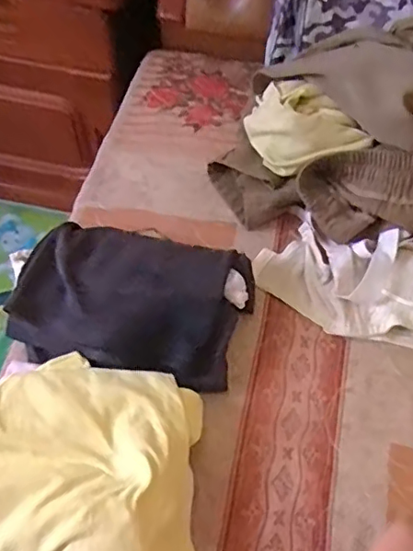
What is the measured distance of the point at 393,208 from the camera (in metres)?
0.638

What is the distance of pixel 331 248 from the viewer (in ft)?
2.195

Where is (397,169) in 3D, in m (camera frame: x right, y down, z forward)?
(0.222, -0.122, 0.643)

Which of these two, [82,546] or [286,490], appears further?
[286,490]

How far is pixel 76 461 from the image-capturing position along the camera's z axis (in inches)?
20.02

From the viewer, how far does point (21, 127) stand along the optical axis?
1.297 metres

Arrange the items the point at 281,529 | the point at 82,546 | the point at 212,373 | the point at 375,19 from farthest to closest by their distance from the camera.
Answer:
1. the point at 375,19
2. the point at 212,373
3. the point at 281,529
4. the point at 82,546

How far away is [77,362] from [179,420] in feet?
0.422

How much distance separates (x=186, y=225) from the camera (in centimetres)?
72.5

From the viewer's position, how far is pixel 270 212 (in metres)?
0.717

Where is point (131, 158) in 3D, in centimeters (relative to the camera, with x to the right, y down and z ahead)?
(-10.1, -15.9, 77.5)

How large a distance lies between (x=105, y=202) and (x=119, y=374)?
11.28 inches

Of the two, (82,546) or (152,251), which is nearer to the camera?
(82,546)

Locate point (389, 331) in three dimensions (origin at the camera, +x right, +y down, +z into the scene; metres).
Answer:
(0.206, 0.063, 0.626)

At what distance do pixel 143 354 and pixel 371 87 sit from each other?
389 millimetres

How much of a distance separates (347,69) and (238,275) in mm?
266

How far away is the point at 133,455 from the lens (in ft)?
1.655

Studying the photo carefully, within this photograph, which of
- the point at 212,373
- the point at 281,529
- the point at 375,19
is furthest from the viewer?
the point at 375,19

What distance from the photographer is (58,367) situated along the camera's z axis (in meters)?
0.573

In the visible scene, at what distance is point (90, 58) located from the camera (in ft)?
3.724

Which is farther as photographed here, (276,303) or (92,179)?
(92,179)

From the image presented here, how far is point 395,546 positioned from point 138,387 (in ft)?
0.866

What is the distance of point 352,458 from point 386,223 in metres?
0.275
